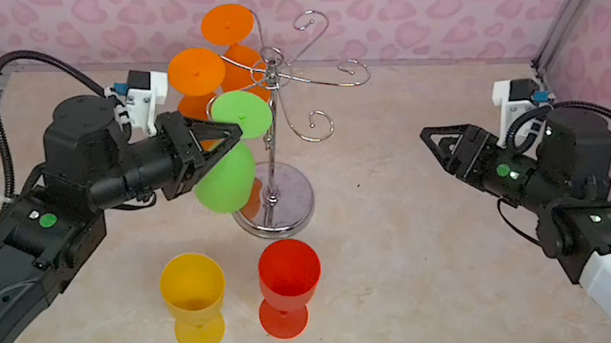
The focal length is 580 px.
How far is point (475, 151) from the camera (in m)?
0.688
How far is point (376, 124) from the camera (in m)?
1.137
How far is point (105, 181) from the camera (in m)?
0.587
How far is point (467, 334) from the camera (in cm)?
87.5
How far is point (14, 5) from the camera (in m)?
1.140
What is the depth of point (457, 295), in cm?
91.3
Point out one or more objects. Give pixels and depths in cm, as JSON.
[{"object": "red plastic wine glass", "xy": [288, 272], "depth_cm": 76.4}, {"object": "yellow plastic wine glass", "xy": [191, 283], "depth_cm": 80.4}, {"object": "chrome wine glass rack", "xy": [281, 202], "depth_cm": 104.2}]
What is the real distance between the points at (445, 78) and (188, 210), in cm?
61.2
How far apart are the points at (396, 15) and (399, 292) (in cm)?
55.3
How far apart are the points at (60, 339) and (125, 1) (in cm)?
62.4
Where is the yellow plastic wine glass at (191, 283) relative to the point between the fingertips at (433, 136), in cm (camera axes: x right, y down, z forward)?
-33.2, 20.5, 1.1
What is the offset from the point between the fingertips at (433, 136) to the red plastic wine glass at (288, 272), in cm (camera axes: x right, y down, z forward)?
-20.0, 17.8, -2.9
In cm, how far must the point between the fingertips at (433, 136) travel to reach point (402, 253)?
25.7
